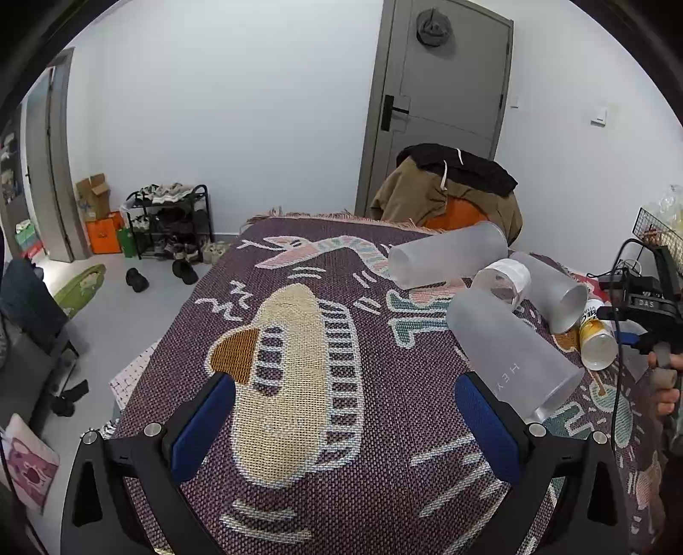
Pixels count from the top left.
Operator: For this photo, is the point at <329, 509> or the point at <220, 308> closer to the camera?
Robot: Comparing the point at <329, 509> and the point at <220, 308>, the smaller distance from the camera belongs to the point at <329, 509>.
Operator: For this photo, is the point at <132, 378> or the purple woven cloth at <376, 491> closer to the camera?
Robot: Comparing the point at <132, 378> and the purple woven cloth at <376, 491>, the smaller distance from the camera belongs to the purple woven cloth at <376, 491>.
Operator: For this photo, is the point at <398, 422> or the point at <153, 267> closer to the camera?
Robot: Comparing the point at <398, 422> and the point at <153, 267>, the smaller distance from the camera belongs to the point at <398, 422>.
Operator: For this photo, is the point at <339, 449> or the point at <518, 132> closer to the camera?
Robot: Comparing the point at <339, 449> and the point at <518, 132>, the smaller distance from the camera belongs to the point at <339, 449>.
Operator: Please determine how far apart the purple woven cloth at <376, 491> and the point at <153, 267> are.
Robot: The real-world distance between the purple woven cloth at <376, 491> and the point at <153, 267> is approximately 195 centimeters.
